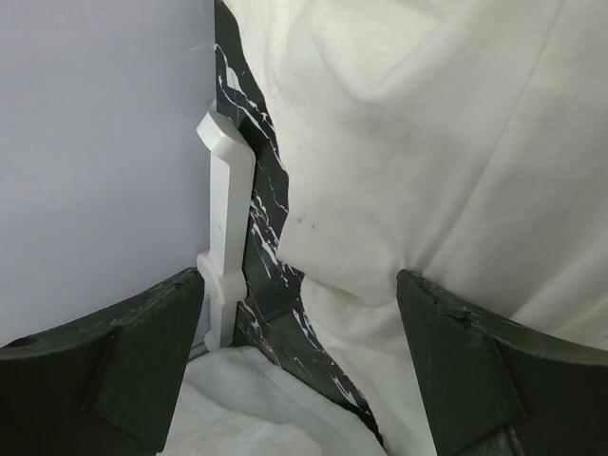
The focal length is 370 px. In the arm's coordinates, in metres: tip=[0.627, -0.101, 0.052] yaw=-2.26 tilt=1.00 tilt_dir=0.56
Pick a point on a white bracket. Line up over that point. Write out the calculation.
White bracket: at (233, 157)
Where the gripper would land: (355, 255)
Offset right in the image ≈ -0.105 m
Offset up in the image ≈ 0.011 m
Image right, in the arm's axes = (cos(yaw), sin(yaw)) = (cos(-2.26), sin(-2.26)) = (-0.636, -0.772)
Image up, in the arm's axes = (-sin(yaw), cos(yaw)) = (0.772, -0.636)
Move = offset right × image right + offset up × image up = -0.105 × (-0.636, -0.772) + 0.011 × (0.772, -0.636) = (0.075, 0.074) m
New position = tip + move = (0.627, -0.101) + (0.075, 0.074) = (0.702, -0.027) m
Distance to move = √(0.075² + 0.074²) = 0.105 m
Lined up before the move (within 0.02 m)? 0.105 ≥ 0.02, so no
